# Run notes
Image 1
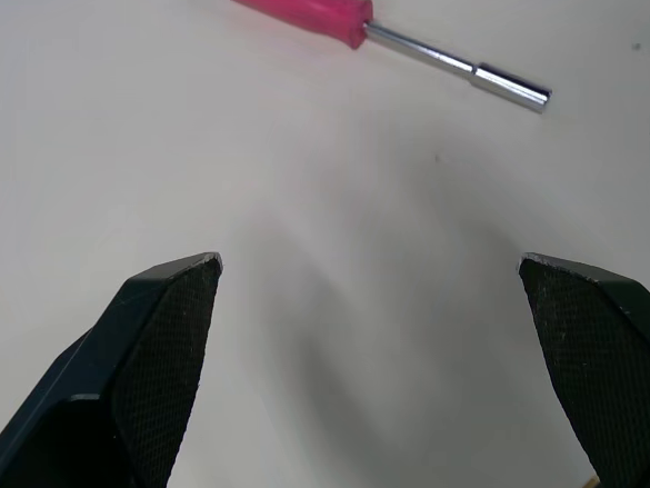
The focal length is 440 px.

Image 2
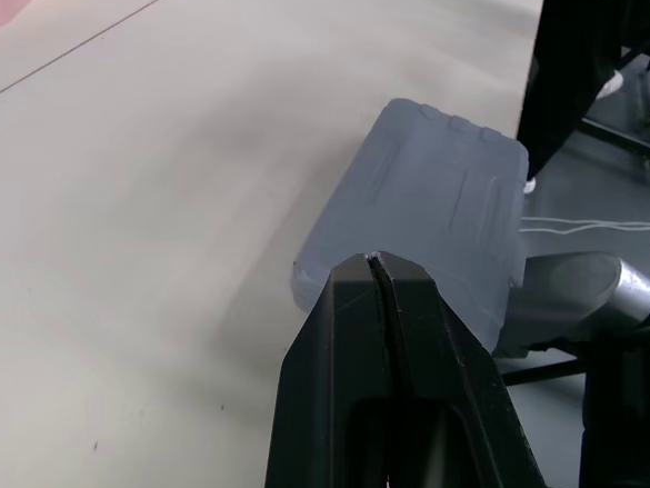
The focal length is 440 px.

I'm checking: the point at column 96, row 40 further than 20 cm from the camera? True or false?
True
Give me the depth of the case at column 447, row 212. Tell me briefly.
That's 27.7 cm.
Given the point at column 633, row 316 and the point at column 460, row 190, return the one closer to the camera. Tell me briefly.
The point at column 460, row 190 sits closer.
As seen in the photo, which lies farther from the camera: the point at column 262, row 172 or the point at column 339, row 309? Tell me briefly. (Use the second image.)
The point at column 262, row 172 is the more distant one.
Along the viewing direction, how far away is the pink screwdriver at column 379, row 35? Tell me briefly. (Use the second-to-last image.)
Around 19.4 cm.
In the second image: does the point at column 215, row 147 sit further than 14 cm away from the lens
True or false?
True
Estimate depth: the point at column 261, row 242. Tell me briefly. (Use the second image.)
The camera is 27.3 cm from the point at column 261, row 242.
